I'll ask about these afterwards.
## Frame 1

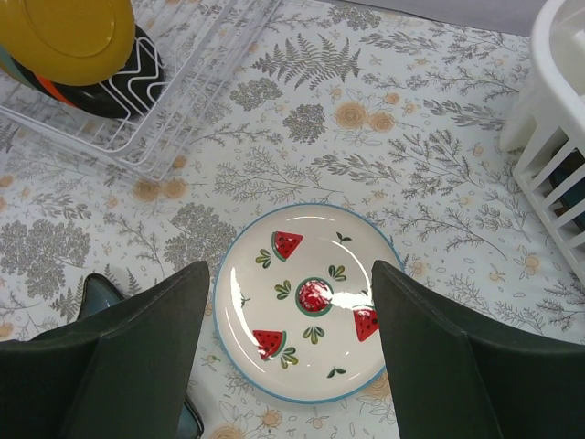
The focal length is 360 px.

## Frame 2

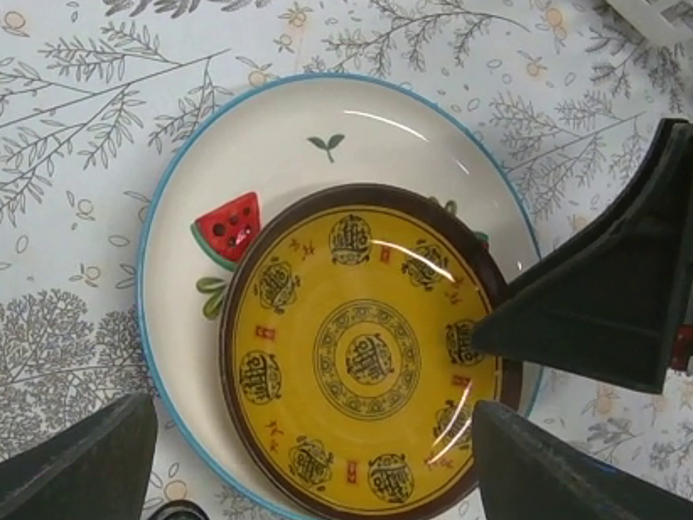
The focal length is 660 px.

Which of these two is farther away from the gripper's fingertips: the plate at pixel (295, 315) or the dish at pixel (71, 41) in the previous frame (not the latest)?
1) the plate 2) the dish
2
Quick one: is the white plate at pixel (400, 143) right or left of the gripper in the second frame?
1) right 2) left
1
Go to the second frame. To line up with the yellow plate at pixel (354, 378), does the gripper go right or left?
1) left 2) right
2
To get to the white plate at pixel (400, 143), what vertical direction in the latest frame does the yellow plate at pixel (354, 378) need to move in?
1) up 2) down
1
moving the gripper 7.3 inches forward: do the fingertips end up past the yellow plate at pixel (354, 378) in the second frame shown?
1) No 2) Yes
2
